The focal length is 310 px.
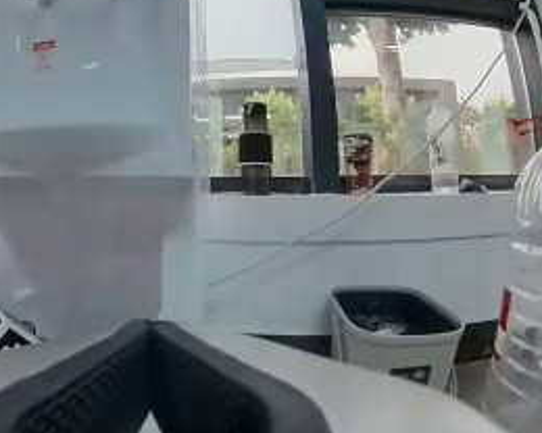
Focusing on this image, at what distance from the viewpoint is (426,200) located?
69.3 cm

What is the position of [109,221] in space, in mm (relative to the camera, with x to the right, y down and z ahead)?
(-186, 11, 341)

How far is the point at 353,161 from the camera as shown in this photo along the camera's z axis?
885 mm

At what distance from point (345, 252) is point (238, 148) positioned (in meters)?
0.38

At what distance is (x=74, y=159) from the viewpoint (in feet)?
0.90

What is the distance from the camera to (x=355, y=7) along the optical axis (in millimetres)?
972

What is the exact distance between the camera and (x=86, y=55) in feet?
0.99

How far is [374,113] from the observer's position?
1.03 metres

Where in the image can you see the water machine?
[99, 38]

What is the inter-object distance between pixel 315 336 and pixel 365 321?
131mm

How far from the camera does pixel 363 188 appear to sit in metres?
0.90

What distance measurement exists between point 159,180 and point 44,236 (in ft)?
0.57

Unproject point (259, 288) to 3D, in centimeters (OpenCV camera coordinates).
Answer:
(-2.0, 14.4, 65.6)

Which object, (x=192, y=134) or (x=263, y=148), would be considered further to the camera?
(x=263, y=148)

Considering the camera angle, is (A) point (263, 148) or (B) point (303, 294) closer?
(B) point (303, 294)

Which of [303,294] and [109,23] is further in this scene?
[303,294]

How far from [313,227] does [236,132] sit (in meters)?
0.45

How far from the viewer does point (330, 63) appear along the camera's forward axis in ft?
3.01
